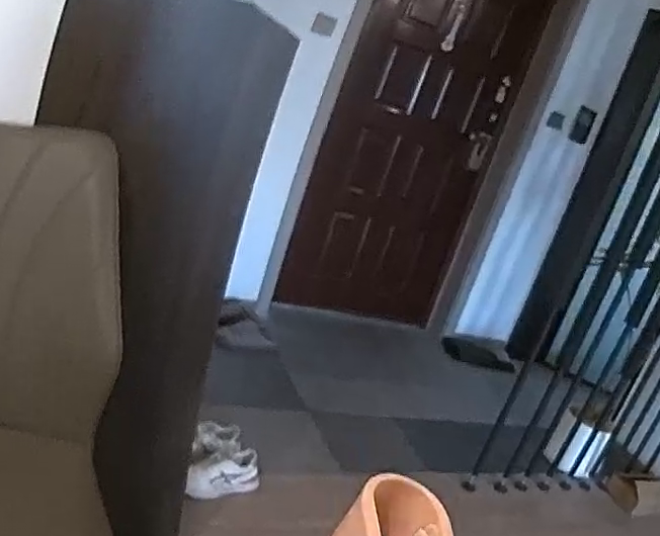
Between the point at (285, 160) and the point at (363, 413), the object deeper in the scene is the point at (285, 160).
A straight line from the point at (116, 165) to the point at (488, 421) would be 1.9 m long.
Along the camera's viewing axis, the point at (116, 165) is 0.9 m out.
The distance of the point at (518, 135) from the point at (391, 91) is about 0.7 m.
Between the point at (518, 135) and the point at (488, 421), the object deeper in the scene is the point at (518, 135).
